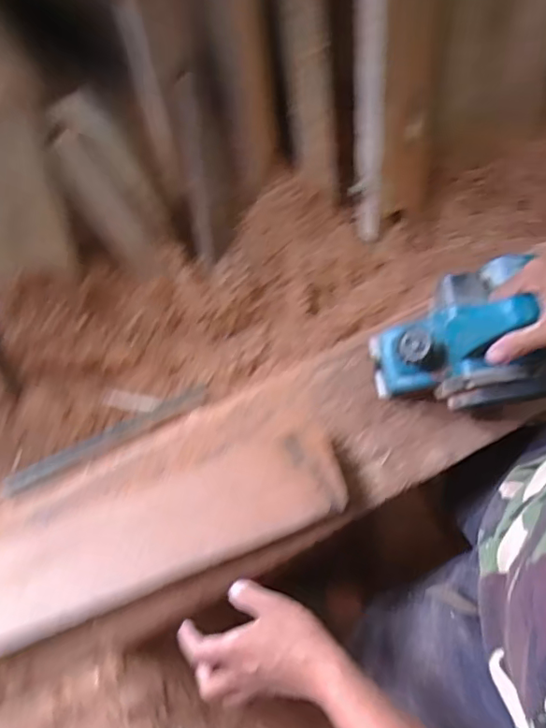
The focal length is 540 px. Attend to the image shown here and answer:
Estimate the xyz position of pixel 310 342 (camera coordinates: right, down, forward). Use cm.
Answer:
(8.7, -4.9, 124.3)

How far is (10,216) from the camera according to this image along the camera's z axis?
1.08 meters

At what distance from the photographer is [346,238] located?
1.21 meters

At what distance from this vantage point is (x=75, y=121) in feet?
3.36

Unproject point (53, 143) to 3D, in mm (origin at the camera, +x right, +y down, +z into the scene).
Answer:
(-420, -422, 1031)

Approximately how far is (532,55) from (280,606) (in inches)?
50.34

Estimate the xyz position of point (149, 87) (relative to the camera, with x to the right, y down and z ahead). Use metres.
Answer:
(-0.236, -0.526, 1.024)

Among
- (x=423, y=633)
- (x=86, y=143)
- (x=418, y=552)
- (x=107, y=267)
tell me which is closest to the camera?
(x=423, y=633)

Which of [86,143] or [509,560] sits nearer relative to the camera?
[509,560]

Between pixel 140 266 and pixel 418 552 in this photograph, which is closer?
pixel 140 266

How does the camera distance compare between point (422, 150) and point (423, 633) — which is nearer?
point (423, 633)

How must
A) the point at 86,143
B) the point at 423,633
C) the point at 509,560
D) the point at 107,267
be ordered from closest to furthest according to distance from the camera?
the point at 509,560, the point at 423,633, the point at 86,143, the point at 107,267

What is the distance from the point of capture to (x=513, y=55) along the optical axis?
1174mm

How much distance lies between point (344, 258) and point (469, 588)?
2.707ft

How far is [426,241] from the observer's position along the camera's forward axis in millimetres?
1203

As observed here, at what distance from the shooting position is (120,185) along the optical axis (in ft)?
3.60

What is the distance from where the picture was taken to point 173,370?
1259 millimetres

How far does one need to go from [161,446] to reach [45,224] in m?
0.67

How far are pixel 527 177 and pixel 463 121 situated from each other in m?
0.22

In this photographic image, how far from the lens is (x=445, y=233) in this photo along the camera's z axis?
1211mm

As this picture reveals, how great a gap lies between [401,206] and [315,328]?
1.074 feet

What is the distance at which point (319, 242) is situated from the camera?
3.962 feet

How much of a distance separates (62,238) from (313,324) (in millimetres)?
574
